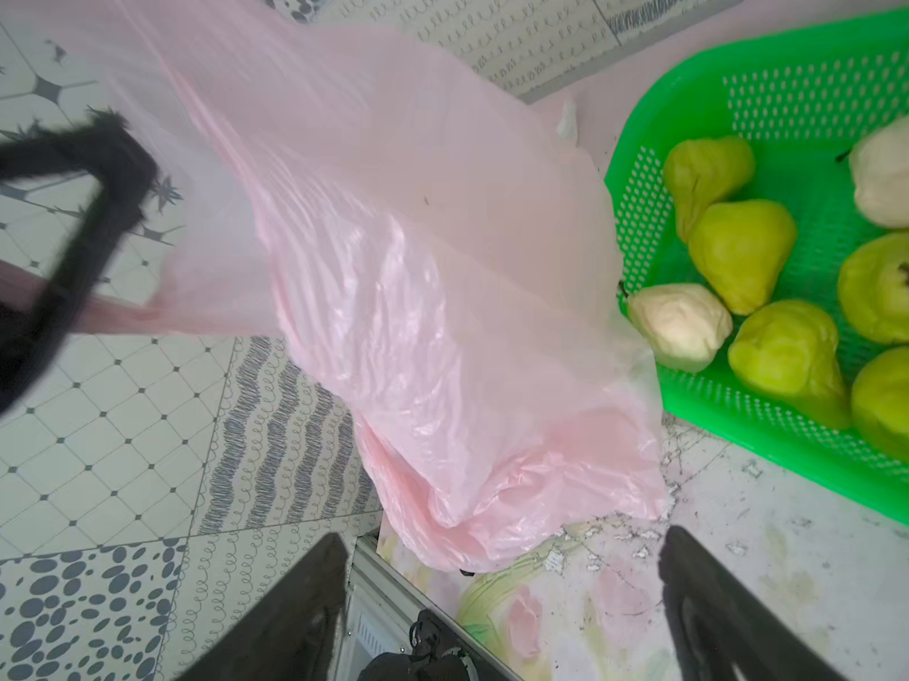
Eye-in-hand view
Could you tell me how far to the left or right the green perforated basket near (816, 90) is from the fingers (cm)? 23 cm to the right
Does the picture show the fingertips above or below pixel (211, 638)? above
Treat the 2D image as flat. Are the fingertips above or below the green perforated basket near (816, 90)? below
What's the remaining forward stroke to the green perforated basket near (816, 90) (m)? 0.27 m
